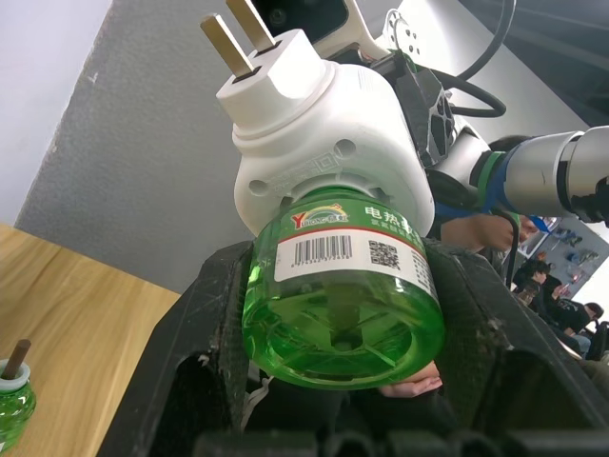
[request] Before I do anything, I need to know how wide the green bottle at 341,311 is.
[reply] about 0.036 meters
